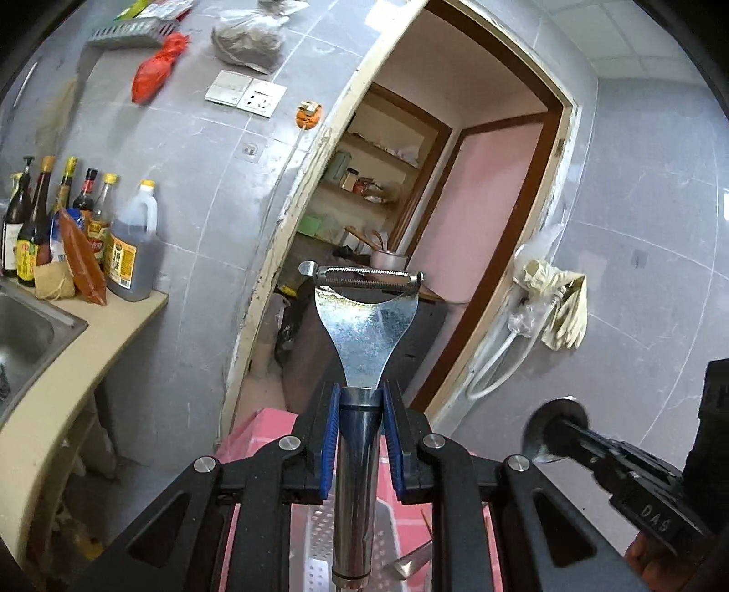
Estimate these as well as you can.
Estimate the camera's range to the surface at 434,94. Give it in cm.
155.6 centimetres
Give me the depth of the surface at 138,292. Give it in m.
0.463 metres
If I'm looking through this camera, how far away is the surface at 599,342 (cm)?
59.7 centimetres
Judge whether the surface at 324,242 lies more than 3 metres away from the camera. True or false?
false
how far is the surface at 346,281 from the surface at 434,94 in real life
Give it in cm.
225.0 centimetres
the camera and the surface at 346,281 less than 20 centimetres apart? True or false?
true
